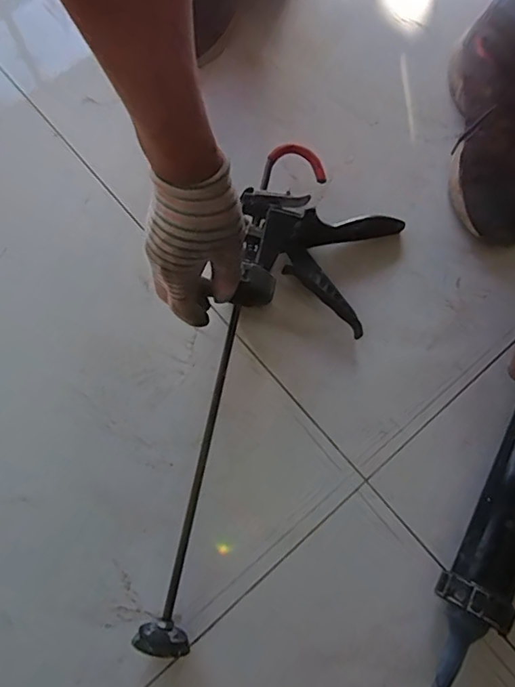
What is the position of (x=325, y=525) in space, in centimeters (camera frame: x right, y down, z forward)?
(6.5, 17.5, 50.6)

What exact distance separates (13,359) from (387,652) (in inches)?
17.89

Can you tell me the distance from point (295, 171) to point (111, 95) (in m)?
0.241

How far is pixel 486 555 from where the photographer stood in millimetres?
450

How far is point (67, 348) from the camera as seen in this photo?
1.804ft

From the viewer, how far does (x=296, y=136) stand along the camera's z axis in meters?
0.631

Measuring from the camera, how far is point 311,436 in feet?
1.712

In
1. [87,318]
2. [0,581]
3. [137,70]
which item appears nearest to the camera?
[137,70]

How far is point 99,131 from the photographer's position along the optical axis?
2.031 feet

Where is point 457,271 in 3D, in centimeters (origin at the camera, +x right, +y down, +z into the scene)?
(22.0, -7.9, 57.8)

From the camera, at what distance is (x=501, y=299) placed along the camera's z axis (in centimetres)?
56.5

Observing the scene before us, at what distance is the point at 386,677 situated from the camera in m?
0.454

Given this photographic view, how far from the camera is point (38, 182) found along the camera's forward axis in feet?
1.988

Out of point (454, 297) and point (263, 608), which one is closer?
point (263, 608)

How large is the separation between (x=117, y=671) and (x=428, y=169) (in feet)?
2.023

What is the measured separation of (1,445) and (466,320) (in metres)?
0.492

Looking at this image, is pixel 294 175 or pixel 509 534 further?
pixel 294 175

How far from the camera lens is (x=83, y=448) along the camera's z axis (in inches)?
20.38

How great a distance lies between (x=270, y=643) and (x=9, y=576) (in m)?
0.245

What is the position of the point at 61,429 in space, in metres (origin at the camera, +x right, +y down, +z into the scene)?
(-0.195, 0.086, 0.524)

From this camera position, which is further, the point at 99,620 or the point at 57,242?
the point at 57,242

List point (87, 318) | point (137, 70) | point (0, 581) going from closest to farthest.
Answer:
1. point (137, 70)
2. point (0, 581)
3. point (87, 318)

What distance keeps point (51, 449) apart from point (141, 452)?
0.289ft
